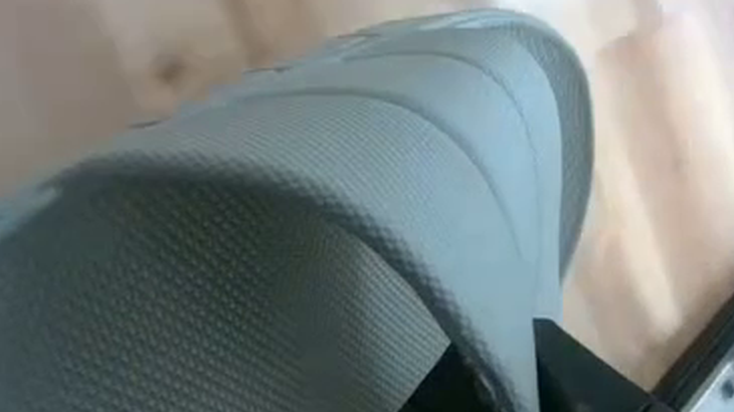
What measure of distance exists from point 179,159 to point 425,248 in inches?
1.14

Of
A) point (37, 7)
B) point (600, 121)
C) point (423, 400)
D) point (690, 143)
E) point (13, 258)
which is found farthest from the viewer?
point (690, 143)

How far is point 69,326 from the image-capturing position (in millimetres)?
113

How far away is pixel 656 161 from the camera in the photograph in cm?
29.5

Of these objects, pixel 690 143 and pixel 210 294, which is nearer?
pixel 210 294

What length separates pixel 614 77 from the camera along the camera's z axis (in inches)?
11.10

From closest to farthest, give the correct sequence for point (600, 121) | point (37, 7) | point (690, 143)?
point (37, 7), point (600, 121), point (690, 143)

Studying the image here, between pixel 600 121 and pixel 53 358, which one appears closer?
pixel 53 358

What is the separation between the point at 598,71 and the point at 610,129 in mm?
26

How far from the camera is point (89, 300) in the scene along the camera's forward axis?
113mm

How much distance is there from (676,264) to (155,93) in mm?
243

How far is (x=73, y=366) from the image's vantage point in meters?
0.11

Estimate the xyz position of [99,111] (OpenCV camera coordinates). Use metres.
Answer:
(-0.068, -0.024, 0.181)

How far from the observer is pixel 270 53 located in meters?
0.20

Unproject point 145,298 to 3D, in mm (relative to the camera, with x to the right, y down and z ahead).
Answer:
(-37, 16, 117)

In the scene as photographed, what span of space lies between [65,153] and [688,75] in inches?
10.85

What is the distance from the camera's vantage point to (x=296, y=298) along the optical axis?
0.13 m

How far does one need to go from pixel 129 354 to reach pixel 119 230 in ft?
0.07

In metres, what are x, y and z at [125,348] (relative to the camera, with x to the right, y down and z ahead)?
(-0.040, 0.024, 0.116)

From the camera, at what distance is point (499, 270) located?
8.4 centimetres

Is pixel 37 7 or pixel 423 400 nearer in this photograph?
pixel 423 400

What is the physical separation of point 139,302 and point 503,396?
0.07 m

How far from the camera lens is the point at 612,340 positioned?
0.28 meters
